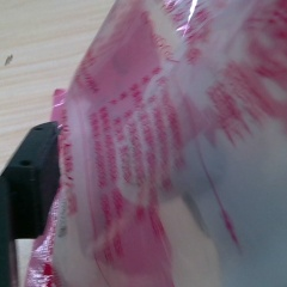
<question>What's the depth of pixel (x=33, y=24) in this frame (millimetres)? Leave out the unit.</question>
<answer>260</answer>
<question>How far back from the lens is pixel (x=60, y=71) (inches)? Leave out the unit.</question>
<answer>8.6</answer>
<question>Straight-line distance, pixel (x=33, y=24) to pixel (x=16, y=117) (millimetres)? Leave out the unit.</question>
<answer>136</answer>
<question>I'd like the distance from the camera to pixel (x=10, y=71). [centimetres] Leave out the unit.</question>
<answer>21.2</answer>
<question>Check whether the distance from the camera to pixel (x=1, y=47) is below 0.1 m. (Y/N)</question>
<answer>N</answer>
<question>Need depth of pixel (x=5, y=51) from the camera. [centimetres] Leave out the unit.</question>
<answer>23.0</answer>
